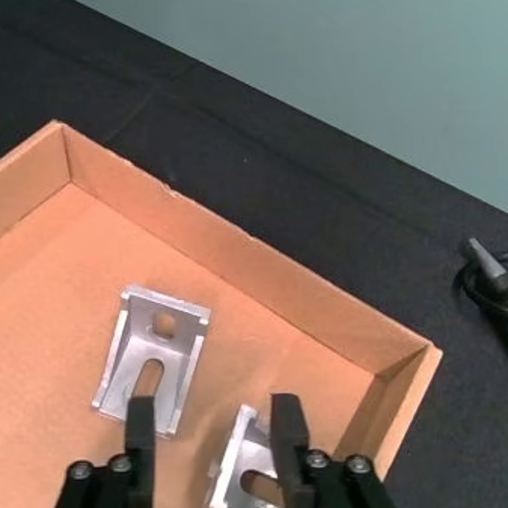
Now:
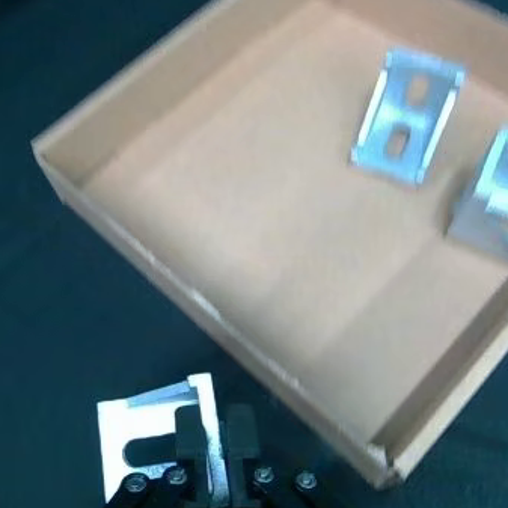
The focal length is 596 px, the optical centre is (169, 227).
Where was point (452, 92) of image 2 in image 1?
[200, 335]
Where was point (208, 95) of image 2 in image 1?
out of view
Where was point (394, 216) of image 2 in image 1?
hidden
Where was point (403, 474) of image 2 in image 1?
out of view
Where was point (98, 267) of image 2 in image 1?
out of view
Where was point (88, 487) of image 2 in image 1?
out of view
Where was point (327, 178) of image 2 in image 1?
[67, 432]
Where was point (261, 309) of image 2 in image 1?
out of view
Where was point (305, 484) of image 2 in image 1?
on the gripper
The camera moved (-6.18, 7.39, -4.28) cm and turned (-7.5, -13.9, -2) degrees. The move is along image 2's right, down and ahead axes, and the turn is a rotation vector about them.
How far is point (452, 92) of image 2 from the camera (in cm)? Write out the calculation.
In image 1: (200, 335)
Lens distortion: small
Corrected for the turn = (200, 335) rotated by (7.5, 13.9, 2) degrees = (346, 262)
Shift in y = 262 - 92 = 170 px
Pixels from centre = 262 - 227 = 35 px
Depth = (focal length * move down - pixels from centre * move ahead) / shift = (596 * 7.39 - 35 * (-4.28)) / 170 = (4404.44 - (-149.8)) / 170 = 4554.24 / 170 = 26.8 cm
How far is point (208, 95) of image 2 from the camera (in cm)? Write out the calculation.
In image 1: out of view, so can't triangulate
Depth by eye: about 32.7 cm
